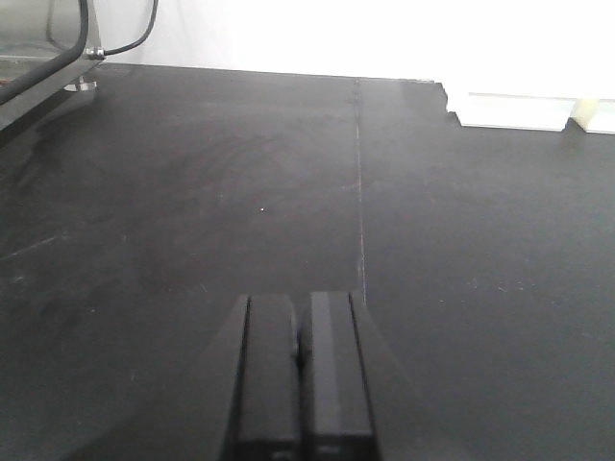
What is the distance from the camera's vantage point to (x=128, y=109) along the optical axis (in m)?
0.65

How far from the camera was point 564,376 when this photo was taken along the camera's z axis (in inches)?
11.59

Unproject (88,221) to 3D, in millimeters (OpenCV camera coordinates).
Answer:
(-185, 10, 423)

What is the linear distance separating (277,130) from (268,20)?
265 mm

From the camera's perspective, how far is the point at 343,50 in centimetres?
78.6

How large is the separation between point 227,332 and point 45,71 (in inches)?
23.78

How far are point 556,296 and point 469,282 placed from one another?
0.06m

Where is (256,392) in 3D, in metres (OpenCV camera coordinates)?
(-0.007, 0.031, 0.080)

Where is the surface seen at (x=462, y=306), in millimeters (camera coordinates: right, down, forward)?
(120, 70, 344)

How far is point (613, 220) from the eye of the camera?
450 mm

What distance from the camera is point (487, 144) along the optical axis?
0.58m

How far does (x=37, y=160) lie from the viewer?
0.52 m

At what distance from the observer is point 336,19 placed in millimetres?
761

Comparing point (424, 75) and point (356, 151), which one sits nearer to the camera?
point (356, 151)

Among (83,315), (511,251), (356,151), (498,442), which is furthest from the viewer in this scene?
(356,151)

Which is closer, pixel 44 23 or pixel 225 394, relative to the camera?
pixel 225 394

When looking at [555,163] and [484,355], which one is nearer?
[484,355]

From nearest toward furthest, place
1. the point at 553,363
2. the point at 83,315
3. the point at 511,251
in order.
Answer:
1. the point at 553,363
2. the point at 83,315
3. the point at 511,251

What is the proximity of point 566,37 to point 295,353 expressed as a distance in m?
0.81

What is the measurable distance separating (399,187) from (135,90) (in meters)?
0.45

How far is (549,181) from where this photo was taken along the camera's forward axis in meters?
0.51

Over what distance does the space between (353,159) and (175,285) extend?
0.27m

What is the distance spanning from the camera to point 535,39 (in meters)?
0.74
